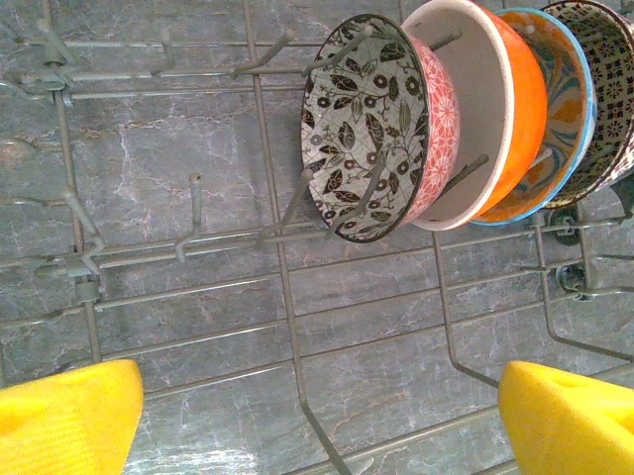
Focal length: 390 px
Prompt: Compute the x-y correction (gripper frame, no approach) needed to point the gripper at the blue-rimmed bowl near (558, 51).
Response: right 0.123 metres, then up 0.071 metres

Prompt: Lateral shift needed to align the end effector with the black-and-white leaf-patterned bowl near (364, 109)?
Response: right 0.028 metres

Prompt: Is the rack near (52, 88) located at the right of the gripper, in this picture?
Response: no

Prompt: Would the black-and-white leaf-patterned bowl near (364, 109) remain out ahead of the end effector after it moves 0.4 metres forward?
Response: no

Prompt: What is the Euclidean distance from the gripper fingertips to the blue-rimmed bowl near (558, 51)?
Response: approximately 0.209 metres

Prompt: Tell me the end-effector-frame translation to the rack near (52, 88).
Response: left 0.151 metres, then up 0.052 metres, then forward 0.159 metres

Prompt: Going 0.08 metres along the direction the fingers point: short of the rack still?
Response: yes

